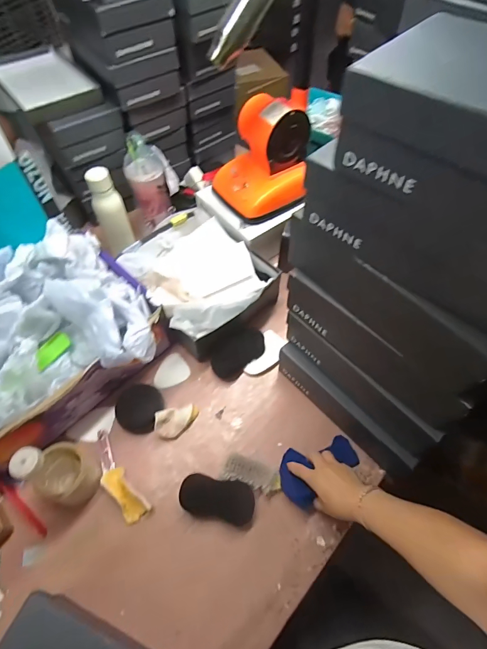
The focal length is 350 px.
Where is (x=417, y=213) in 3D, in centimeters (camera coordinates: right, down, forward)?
(16.9, -10.8, 34.4)

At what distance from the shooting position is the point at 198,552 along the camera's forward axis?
1.932 feet

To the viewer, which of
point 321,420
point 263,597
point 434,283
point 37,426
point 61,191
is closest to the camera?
point 434,283

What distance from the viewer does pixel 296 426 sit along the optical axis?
688 mm

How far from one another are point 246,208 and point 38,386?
57.2 centimetres

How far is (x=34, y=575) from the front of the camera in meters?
0.57

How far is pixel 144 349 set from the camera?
0.60m

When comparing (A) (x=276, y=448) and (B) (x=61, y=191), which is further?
(B) (x=61, y=191)

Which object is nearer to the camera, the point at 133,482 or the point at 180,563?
the point at 180,563

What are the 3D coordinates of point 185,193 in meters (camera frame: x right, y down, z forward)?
(-0.166, -0.375, 1.010)

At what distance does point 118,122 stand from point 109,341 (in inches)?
22.80

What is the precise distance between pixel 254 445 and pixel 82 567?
34.5cm

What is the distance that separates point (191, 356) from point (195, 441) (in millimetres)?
185

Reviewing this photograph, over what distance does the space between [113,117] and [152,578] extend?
0.95 meters

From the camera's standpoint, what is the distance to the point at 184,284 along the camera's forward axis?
0.91 meters

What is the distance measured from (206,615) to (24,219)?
2.457 ft

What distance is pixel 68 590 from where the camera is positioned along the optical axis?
1.859 feet

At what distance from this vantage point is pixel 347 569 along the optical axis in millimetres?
894

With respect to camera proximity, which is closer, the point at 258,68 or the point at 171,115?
the point at 171,115

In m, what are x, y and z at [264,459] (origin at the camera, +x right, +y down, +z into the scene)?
(0.039, 0.249, 0.649)

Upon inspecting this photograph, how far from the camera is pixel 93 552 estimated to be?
23.12 inches

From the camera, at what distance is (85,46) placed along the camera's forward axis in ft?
2.54

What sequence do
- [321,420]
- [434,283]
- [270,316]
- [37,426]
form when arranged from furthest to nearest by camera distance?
[270,316]
[321,420]
[37,426]
[434,283]
